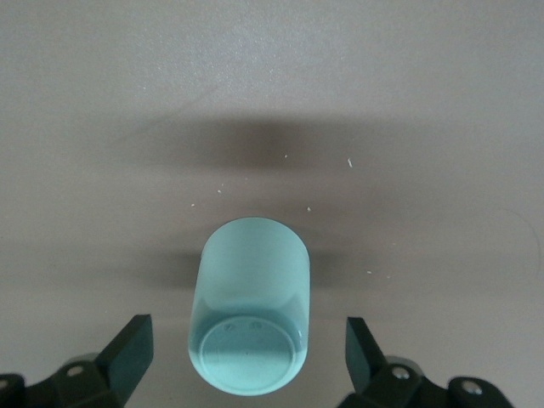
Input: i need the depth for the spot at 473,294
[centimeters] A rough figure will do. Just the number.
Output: 24
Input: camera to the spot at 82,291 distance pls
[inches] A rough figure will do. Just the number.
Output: 9
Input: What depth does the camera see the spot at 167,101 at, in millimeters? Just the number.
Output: 194
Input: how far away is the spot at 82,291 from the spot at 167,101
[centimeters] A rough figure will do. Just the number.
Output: 15
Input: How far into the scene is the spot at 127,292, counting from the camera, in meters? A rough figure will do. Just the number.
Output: 0.23
